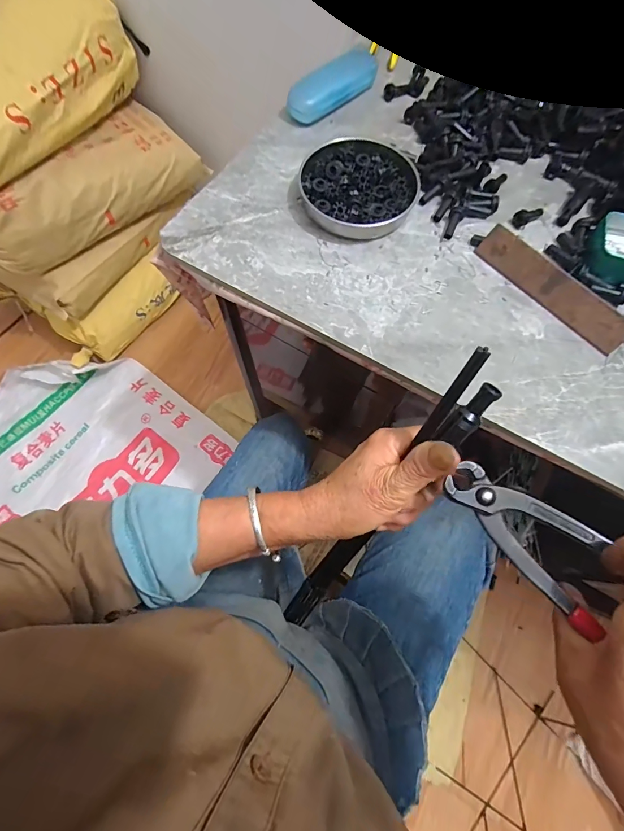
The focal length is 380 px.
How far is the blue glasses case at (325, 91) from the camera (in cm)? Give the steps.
Edges: (287, 115), (376, 59)
True size ~ 14.5 cm
Apparent size = sqrt((376 - 287)**2 + (115 - 59)**2) = 105 px
Depth = focal length * true size / apparent size = 380 * 14.5 / 105 = 52.5 cm
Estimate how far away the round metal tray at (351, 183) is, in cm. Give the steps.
Edges: (298, 189), (420, 189)
True size ~ 14.7 cm
Apparent size = 420 - 298 = 122 px
Depth = focal length * true size / apparent size = 380 * 14.7 / 122 = 45.8 cm
